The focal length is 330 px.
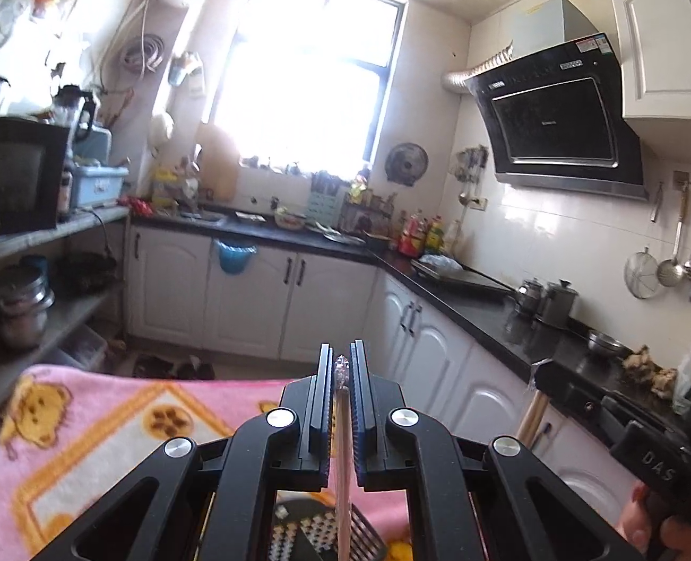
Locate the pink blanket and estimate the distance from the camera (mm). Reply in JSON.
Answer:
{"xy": [87, 434], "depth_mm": 362}

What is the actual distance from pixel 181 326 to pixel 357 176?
1.407 metres

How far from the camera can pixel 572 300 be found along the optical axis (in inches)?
40.61

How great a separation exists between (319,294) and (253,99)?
4.476ft

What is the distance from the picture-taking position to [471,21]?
6.062 ft

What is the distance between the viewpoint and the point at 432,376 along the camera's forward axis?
1.077 metres

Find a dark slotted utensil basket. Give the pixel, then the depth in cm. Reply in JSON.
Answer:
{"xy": [304, 550], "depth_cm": 24.2}

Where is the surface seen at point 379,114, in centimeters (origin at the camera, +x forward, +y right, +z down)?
(206.1, 24.4, -115.3)

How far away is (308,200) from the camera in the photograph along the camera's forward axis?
2020mm

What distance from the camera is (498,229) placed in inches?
63.81

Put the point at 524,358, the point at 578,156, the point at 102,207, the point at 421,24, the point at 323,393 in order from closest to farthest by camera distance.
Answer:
the point at 323,393, the point at 524,358, the point at 578,156, the point at 102,207, the point at 421,24

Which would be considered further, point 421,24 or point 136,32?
point 421,24

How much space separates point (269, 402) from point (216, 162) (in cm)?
165.1

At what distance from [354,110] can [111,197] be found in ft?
5.366

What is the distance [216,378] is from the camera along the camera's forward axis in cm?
149.5

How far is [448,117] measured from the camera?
2075mm

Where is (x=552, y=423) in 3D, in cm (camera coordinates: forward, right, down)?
(56.5, 45.9, 31.5)

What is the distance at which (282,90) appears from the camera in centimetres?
189.0

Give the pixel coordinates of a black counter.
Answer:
(485,306)

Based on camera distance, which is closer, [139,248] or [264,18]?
[139,248]
